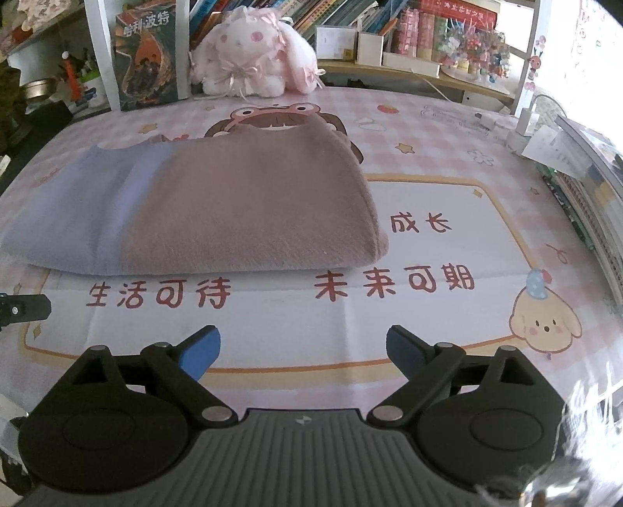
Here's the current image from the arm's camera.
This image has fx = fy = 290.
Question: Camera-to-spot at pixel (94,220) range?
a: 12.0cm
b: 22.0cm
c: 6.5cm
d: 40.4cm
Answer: b: 22.0cm

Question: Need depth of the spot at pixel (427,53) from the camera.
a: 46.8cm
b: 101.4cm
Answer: a: 46.8cm

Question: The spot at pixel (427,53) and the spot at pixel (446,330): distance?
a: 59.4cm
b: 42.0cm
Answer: a: 59.4cm

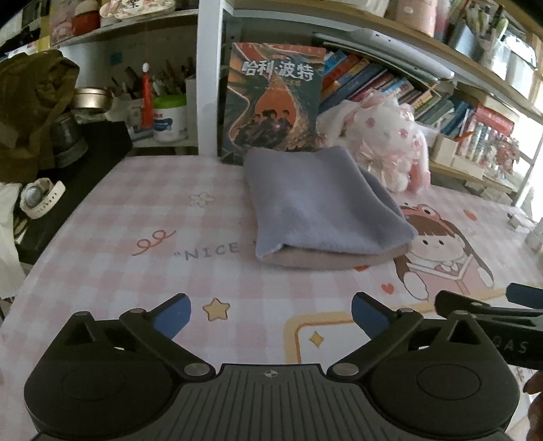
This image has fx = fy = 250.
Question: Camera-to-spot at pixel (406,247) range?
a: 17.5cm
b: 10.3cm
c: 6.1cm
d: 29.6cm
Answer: d: 29.6cm

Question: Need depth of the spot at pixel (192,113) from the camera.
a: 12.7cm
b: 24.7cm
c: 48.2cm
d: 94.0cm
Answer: c: 48.2cm

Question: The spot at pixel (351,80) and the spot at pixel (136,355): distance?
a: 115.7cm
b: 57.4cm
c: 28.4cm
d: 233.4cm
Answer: b: 57.4cm

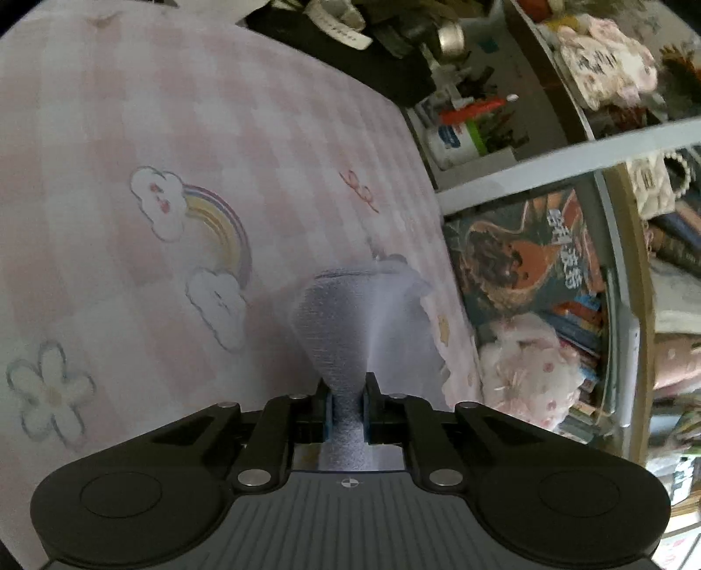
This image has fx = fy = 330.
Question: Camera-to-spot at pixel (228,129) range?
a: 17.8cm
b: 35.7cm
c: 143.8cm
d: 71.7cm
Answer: a: 17.8cm

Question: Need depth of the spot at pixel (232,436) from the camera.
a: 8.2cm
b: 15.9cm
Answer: a: 8.2cm

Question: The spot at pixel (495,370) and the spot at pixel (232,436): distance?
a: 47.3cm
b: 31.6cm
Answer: a: 47.3cm

